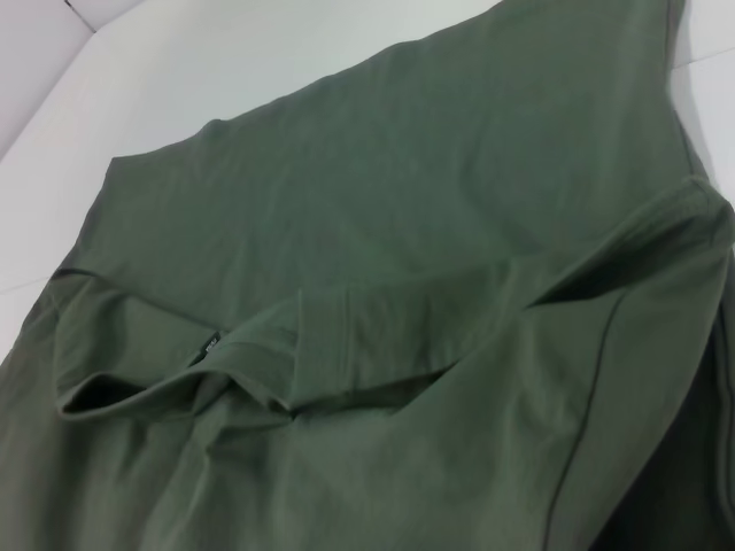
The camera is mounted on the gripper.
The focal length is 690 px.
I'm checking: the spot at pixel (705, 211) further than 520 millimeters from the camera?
no
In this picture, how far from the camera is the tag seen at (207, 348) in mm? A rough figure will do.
It's about 416 millimeters away.
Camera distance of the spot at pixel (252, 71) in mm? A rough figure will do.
The spot at pixel (252, 71) sits about 665 millimeters away.
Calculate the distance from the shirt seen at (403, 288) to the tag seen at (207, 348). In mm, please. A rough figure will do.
Best guess: 137 millimeters.
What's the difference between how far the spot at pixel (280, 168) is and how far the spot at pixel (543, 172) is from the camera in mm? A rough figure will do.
The spot at pixel (280, 168) sits 156 millimeters further back.
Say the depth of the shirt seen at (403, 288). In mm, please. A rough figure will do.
It's 351 millimeters away.
